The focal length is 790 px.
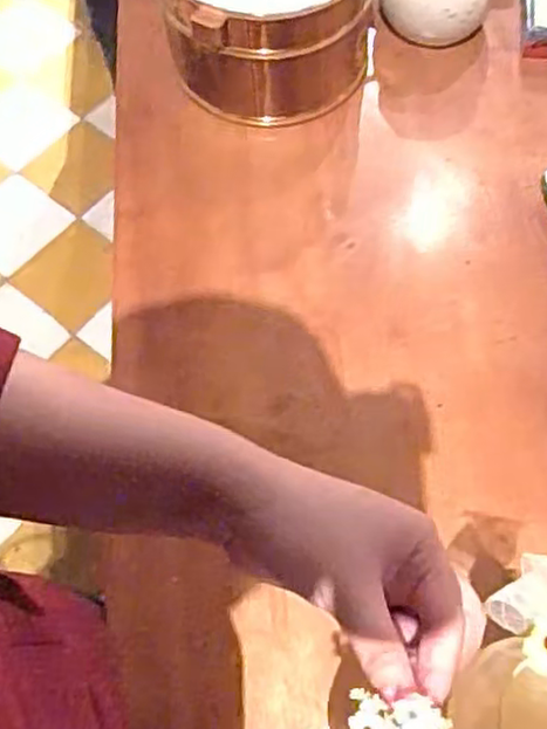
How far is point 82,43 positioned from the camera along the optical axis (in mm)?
2044

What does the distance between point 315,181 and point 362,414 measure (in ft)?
0.75

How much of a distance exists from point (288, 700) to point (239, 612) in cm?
6.6

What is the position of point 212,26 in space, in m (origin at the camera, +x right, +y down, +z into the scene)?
(-0.050, -0.280, 0.642)

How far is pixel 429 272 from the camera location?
2.225 feet

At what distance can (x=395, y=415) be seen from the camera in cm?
61.8

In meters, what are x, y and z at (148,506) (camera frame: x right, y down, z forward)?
(-0.058, 0.066, 0.376)

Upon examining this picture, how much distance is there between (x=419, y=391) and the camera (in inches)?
24.56

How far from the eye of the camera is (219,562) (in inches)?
22.08

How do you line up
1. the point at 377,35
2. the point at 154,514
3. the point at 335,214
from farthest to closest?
1. the point at 377,35
2. the point at 335,214
3. the point at 154,514

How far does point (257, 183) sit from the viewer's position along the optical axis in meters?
0.73

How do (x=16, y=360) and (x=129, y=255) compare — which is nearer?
(x=16, y=360)

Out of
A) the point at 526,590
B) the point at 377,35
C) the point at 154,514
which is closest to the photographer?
the point at 526,590

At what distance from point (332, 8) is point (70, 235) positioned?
1.28 m

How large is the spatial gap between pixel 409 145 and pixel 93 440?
48.8cm

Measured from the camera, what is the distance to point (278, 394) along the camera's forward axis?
637 mm

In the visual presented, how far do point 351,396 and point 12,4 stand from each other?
1.85 m

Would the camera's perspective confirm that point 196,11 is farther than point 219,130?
No

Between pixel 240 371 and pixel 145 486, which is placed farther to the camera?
pixel 240 371

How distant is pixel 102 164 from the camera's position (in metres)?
1.86

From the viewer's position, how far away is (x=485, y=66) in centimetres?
77.3

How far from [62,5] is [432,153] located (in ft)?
5.26

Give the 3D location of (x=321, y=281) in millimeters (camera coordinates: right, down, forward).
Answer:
(42, -73, 686)
